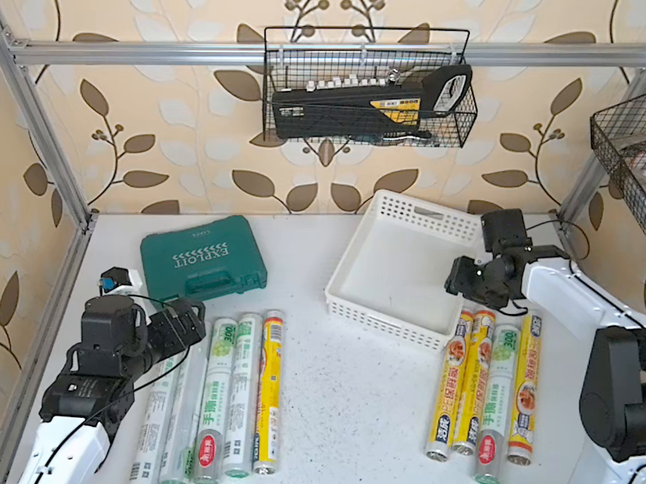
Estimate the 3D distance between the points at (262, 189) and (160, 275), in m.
0.32
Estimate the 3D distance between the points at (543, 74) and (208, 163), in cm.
70.4
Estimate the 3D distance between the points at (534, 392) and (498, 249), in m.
0.30
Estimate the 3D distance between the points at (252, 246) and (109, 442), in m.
0.62
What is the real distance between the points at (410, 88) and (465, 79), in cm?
10.5
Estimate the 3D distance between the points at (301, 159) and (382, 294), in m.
0.35
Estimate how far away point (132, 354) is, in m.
0.64
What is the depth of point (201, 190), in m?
1.21
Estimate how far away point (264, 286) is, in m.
1.09
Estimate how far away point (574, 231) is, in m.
1.26
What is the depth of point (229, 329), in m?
0.98
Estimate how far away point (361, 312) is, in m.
0.98
